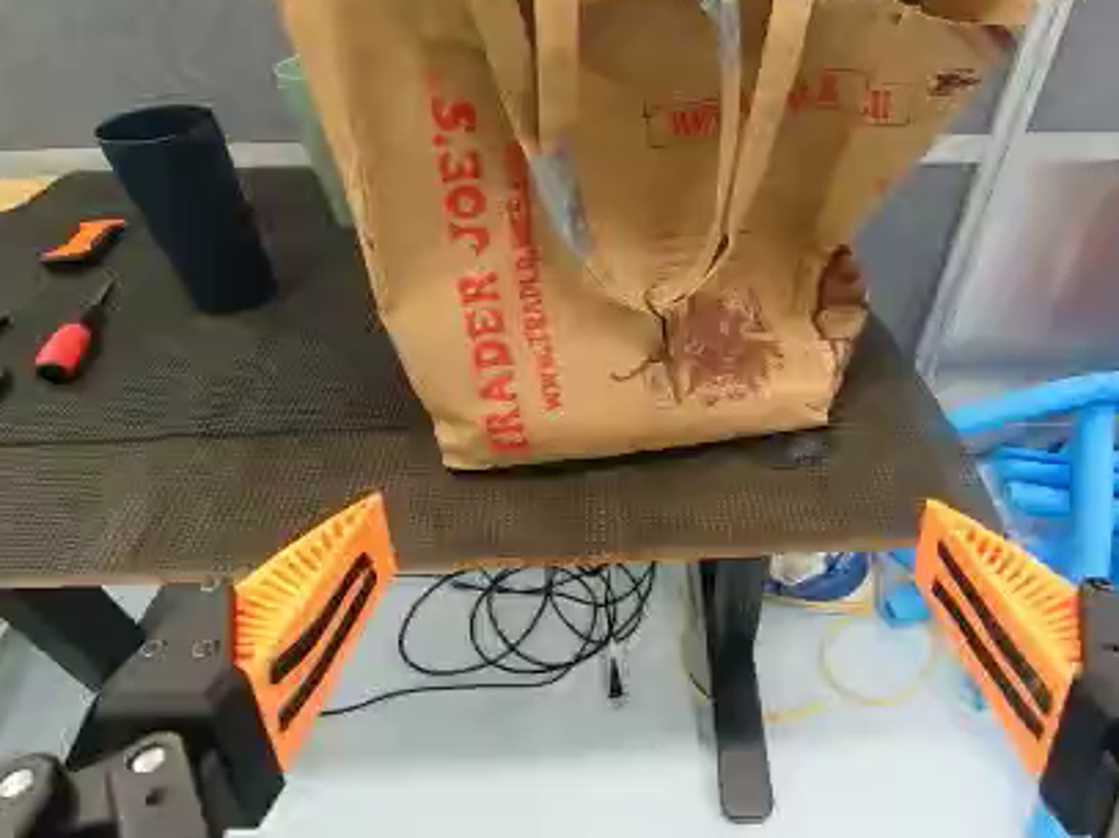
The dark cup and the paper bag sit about 41.2 cm from each other.
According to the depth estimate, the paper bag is 41.4 cm from the camera.
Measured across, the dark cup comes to 8.3 cm.
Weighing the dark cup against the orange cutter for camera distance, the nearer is the dark cup.
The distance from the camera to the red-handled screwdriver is 54.4 cm.
